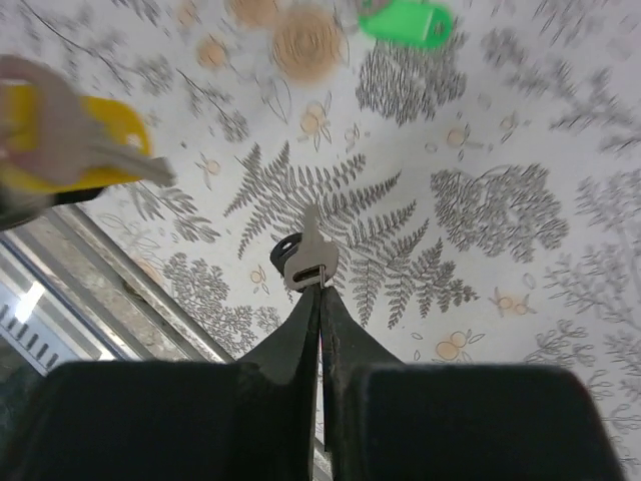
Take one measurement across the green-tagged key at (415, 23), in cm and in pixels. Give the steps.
Physical size ≈ 4.2 cm
Opposite edges: (371, 15), (451, 30)
Size in the image = √((451 - 371)² + (30 - 15)²) = 81 px
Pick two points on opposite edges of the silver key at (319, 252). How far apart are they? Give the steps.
Physical size ≈ 1.8 cm
Opposite edges: (298, 245), (338, 260)
Size in the image = √((338 - 298)² + (260 - 245)²) = 43 px
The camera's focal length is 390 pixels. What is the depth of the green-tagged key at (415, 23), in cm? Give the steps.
Distance = focal length · physical size / size in the image = 390 · 4.2 / 81 = 20.2 cm
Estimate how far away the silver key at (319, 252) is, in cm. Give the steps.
Distance = focal length · physical size / size in the image = 390 · 1.8 / 43 = 16.3 cm
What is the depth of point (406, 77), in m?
0.21
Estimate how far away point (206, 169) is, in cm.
24.3
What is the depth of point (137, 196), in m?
0.26
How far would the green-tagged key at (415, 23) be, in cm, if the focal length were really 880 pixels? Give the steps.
Distance = focal length · physical size / size in the image = 880 · 4.2 / 81 = 45.6 cm
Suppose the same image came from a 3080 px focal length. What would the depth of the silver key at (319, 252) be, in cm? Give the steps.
Distance = focal length · physical size / size in the image = 3080 · 1.8 / 43 = 128.9 cm
